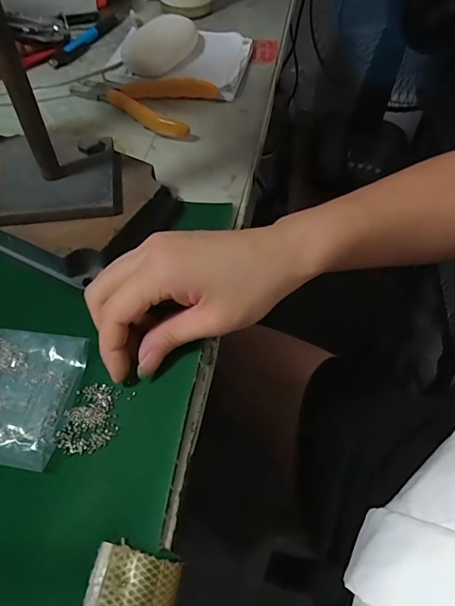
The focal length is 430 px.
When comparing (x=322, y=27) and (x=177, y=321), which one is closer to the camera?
(x=177, y=321)

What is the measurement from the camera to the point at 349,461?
0.463 m

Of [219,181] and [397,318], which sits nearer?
[219,181]

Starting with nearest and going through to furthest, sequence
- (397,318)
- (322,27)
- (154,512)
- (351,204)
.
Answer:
(154,512)
(351,204)
(322,27)
(397,318)

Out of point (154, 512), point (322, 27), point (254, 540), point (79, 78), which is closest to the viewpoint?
point (154, 512)

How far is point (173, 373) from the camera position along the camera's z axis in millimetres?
265

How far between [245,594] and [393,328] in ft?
2.268

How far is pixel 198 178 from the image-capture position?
0.374m

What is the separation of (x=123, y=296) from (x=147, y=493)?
0.106m

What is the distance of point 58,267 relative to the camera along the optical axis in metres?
0.298

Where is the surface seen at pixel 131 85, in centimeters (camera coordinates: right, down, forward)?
(-9.6, -21.8, 42.8)

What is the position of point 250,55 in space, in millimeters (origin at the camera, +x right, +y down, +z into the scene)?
(27, -283, 489)

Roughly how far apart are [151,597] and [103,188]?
0.248m

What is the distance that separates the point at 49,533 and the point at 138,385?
0.290 feet

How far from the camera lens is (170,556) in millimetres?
217

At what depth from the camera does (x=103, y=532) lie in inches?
8.59

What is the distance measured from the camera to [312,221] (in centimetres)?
26.8

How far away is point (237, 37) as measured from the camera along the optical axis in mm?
473

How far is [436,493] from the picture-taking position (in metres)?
0.194

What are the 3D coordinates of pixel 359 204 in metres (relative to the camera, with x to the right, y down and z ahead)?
(0.087, -0.065, 0.283)

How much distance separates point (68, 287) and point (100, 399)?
0.085 metres

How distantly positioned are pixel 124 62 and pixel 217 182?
0.625ft

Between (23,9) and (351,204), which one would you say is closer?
(351,204)
